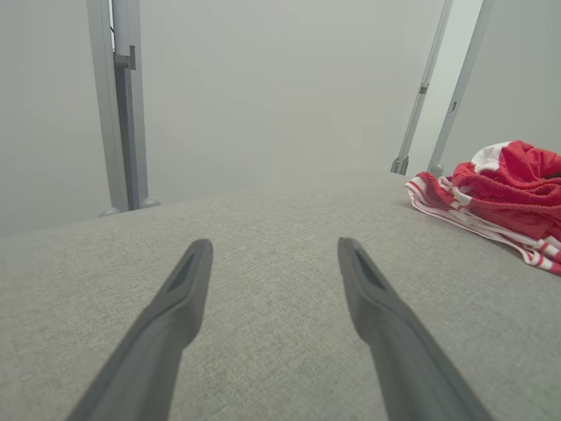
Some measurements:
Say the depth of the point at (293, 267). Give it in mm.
228
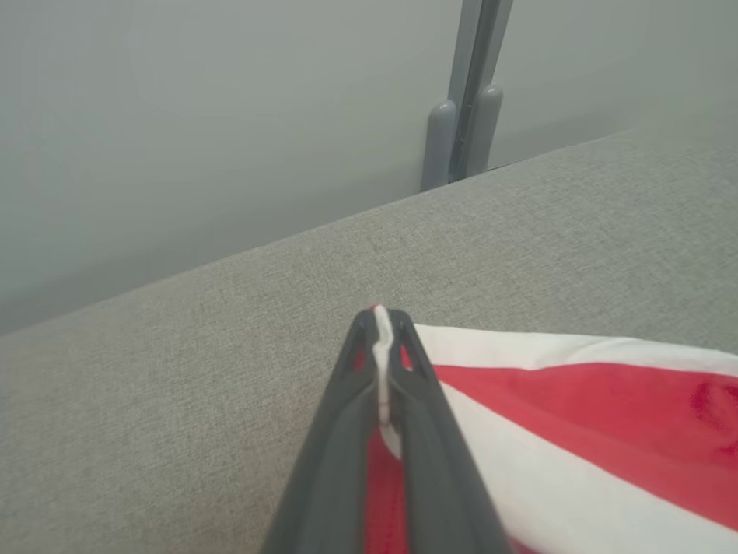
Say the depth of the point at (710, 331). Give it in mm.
178
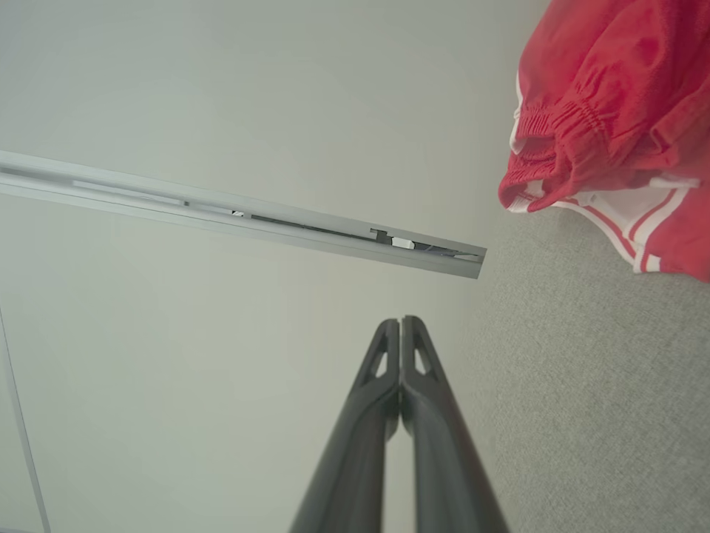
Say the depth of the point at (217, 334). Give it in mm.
834
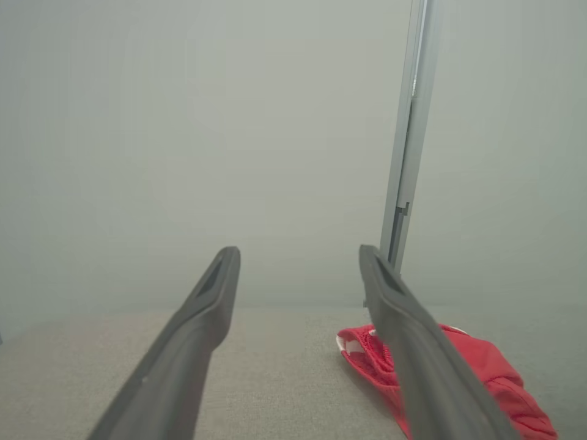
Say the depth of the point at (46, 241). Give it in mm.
691
